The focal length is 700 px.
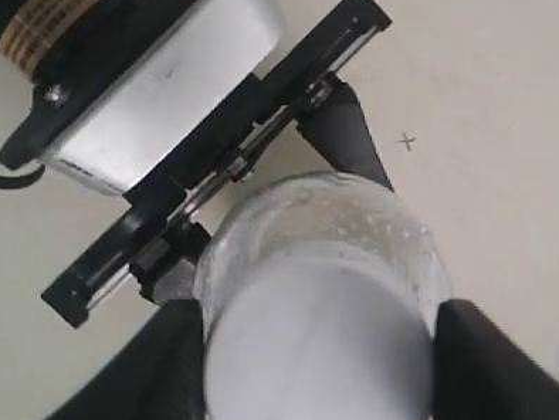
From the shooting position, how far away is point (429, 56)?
1.120 ft

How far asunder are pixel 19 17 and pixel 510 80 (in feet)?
0.740

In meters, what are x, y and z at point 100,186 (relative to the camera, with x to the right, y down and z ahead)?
(-0.047, -0.006, 0.187)

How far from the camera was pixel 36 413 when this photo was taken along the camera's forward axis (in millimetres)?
362

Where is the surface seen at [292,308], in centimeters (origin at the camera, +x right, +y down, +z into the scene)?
(0.2, 1.5, 10.6)

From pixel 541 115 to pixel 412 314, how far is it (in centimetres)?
26.2

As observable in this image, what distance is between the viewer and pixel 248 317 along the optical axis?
0.107m

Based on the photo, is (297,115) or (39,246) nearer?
(297,115)

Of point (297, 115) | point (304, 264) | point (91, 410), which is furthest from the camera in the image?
point (297, 115)

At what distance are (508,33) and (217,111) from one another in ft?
0.577

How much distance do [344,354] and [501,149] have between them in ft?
0.872

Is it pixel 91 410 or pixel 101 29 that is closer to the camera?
pixel 91 410

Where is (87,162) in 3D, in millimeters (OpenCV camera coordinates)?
(-49, -12, 180)

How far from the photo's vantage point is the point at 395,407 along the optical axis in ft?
0.276

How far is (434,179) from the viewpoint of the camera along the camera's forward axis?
1.121 ft

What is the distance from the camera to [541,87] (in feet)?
1.103

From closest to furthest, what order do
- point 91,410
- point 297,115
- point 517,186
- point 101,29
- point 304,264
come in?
point 91,410, point 304,264, point 101,29, point 297,115, point 517,186

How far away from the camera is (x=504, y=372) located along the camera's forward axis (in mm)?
87

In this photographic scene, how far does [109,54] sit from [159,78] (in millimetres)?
17

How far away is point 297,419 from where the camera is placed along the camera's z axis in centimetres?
8.2

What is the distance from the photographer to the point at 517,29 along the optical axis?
337 mm

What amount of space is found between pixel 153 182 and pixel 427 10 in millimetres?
177

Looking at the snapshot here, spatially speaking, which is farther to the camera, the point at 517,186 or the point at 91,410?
the point at 517,186
